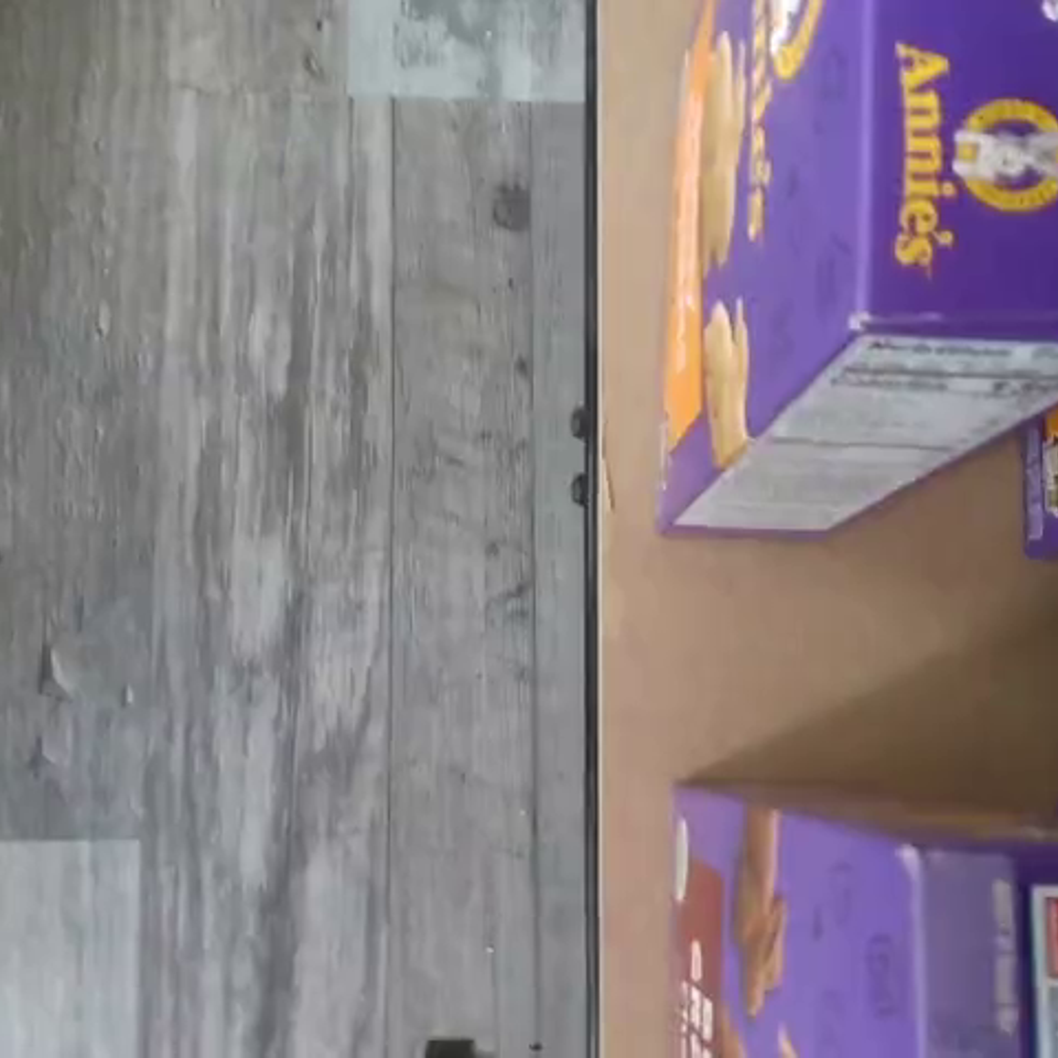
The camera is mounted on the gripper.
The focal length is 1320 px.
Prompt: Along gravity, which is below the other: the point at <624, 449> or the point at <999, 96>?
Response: The point at <624, 449>.

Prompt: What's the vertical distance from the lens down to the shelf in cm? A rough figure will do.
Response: 37 cm.

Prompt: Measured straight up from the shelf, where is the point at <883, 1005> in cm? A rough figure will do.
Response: 19 cm.

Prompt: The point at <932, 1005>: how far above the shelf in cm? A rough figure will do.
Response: 20 cm.

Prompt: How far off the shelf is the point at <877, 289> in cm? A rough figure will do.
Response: 20 cm.

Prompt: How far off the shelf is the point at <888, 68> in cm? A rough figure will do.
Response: 20 cm.

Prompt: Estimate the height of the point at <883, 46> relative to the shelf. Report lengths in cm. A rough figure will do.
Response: 20 cm.

